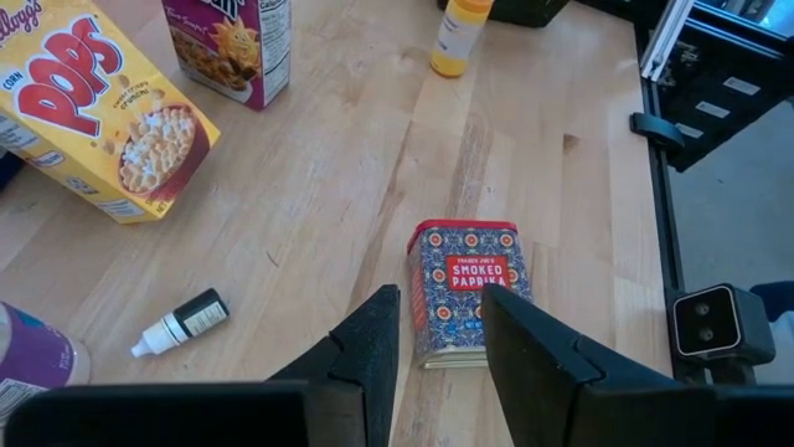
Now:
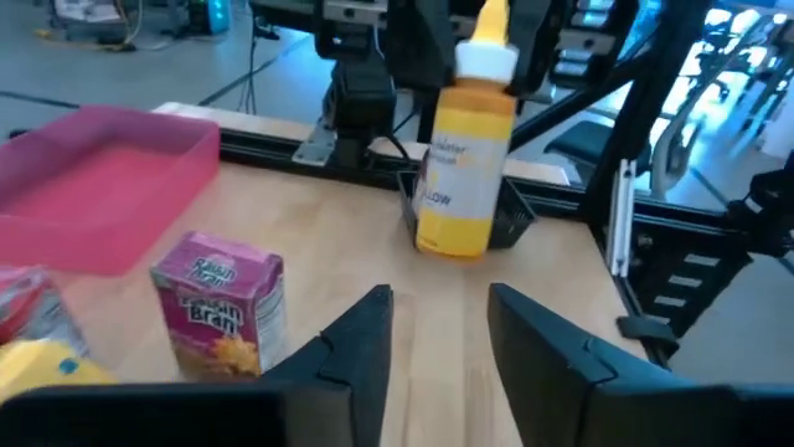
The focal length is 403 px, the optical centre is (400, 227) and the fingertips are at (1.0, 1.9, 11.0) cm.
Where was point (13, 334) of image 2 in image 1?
out of view
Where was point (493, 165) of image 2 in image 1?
out of view
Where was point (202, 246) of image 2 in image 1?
out of view
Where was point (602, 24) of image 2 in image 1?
out of view
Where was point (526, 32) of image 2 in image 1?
out of view
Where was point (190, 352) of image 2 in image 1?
[189, 38]
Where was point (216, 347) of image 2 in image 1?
[216, 33]
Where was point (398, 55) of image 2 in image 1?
out of view
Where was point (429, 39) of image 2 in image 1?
out of view
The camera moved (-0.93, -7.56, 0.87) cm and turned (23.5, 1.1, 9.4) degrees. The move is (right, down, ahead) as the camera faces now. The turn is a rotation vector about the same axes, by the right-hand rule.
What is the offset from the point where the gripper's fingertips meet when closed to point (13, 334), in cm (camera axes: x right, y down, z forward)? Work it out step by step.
Match in image 1: out of view, so can't triangulate
Depth ≈ 21.6 cm
Right of the camera ≈ -21.0 cm
Down from the camera ≈ 5.8 cm
From the fingertips = (right, down, depth) − fingertips = (-21.0, 5.8, 21.6) − (1.0, 1.9, 11.0) = (-22.0, 3.9, 10.6) cm
Would closing now pinch that exact spot? no
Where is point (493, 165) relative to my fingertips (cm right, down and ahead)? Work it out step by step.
Match in image 1: out of view, so can't triangulate
Depth ≈ 18.1 cm
Right of the camera = (x − centre x) × depth / focal length = (493 − 400) × 18.1 / 403 = 4.2 cm
Down from the camera = (y − centre y) × depth / focal length = (165 − 227) × 18.1 / 403 = -2.8 cm
From the fingertips = (right, down, depth) − fingertips = (4.2, -2.8, 18.1) − (1.0, 1.9, 11.0) = (3.2, -4.7, 7.1) cm
Would closing now pinch that exact spot? no
